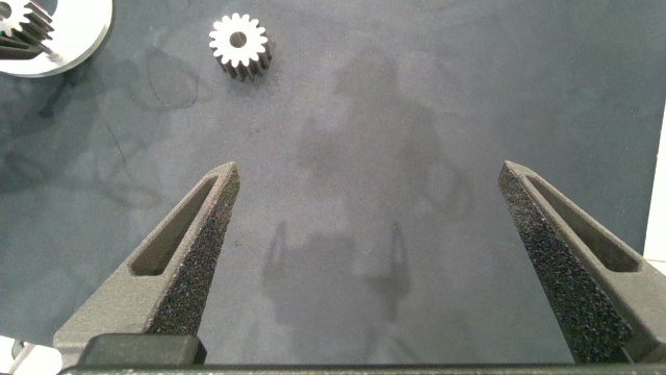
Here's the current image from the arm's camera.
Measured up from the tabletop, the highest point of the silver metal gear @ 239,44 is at 3.0 cm.
